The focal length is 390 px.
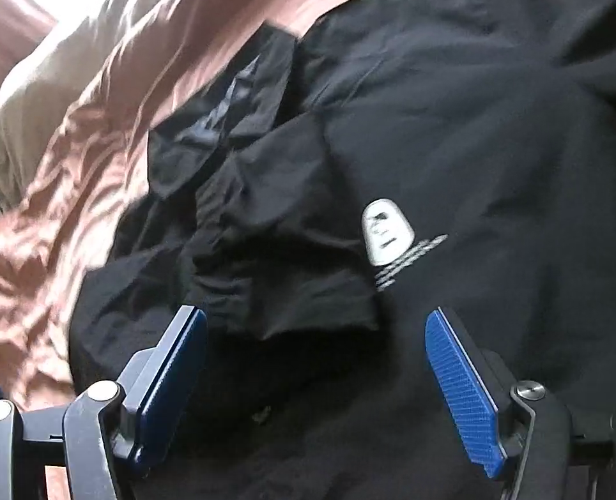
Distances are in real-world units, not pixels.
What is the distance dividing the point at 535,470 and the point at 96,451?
7.9cm

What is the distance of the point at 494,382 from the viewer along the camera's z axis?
0.267 ft

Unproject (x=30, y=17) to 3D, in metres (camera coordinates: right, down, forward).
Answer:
(-0.982, -0.770, 0.967)

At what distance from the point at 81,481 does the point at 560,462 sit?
84 millimetres

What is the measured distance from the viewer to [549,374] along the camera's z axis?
0.142 metres

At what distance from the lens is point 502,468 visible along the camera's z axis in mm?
65

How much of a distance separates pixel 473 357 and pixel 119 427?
0.273 ft

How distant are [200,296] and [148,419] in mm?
164

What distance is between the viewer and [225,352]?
233 mm

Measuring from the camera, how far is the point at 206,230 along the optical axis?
25.2 centimetres

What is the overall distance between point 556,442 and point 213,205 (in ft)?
0.796

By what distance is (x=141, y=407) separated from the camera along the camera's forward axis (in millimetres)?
76

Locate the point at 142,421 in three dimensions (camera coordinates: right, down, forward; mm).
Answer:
(-34, 37, 74)

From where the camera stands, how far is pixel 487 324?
168 mm

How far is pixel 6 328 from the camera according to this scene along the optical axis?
48.6 cm

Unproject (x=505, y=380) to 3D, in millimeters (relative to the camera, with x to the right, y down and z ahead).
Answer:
(45, 31, 82)

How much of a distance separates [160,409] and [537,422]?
0.264ft

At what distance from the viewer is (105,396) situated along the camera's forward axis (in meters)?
0.076
